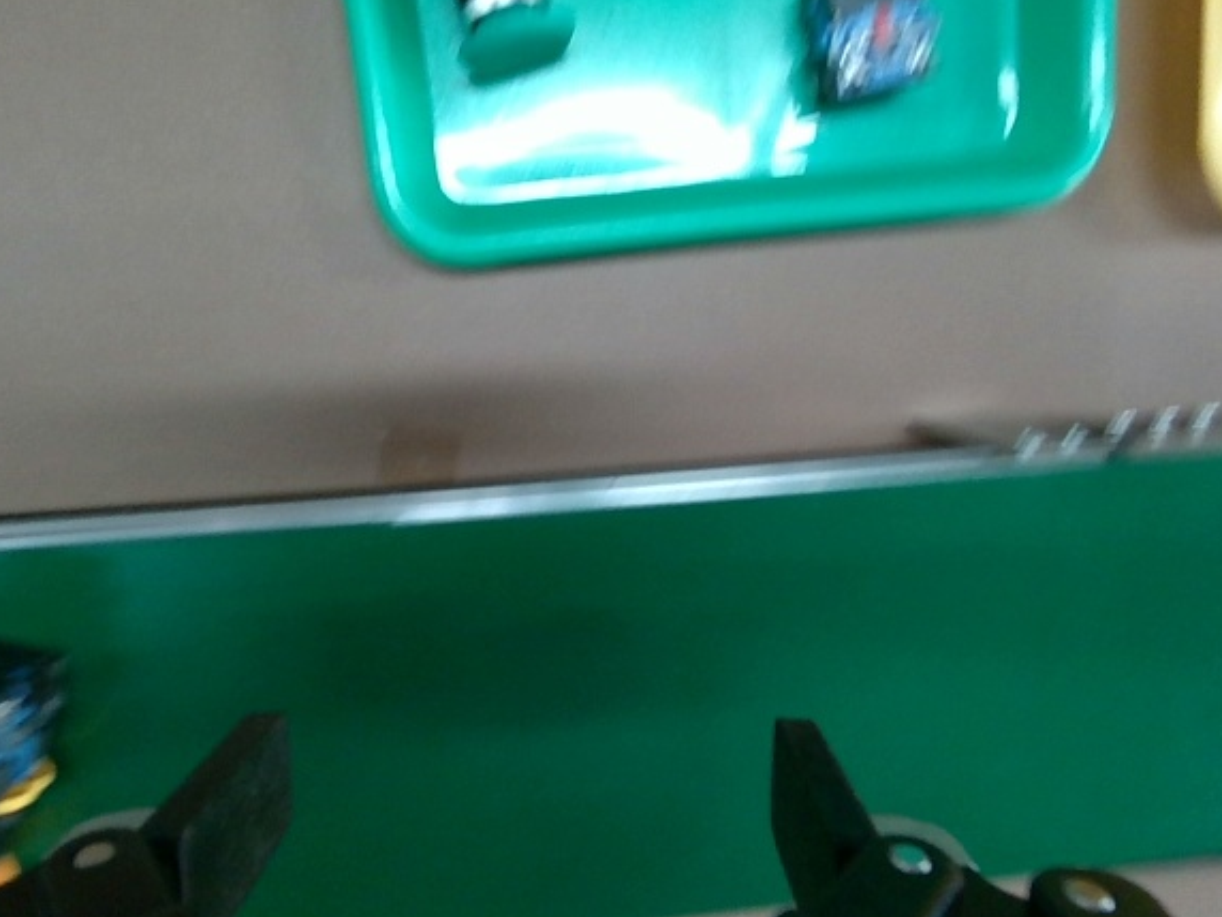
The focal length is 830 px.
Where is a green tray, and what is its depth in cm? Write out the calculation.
Position in the image: (676, 131)
Edges: (359, 96), (1111, 96)
Span in pixels = 1111 - 359 = 752 px
True span: about 25.5 cm
Depth = focal length * true span / span in pixels = 830 * 25.5 / 752 = 28.1 cm
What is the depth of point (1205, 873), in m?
0.380
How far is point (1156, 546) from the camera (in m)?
0.265
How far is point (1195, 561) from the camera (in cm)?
26.8
